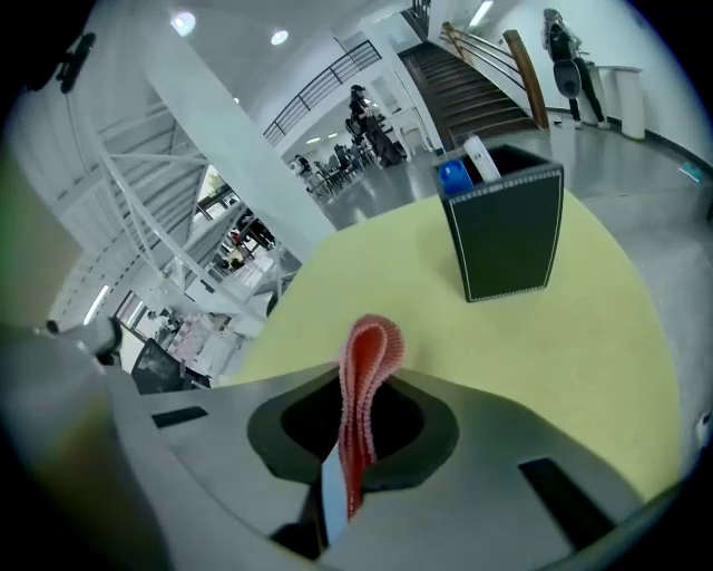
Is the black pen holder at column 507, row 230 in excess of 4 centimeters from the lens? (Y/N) Y
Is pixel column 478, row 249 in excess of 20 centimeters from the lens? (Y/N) N
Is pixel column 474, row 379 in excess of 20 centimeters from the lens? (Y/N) N
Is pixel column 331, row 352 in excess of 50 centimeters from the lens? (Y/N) N
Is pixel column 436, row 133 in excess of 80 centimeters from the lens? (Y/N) Y
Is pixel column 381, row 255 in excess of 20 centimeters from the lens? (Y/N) Y
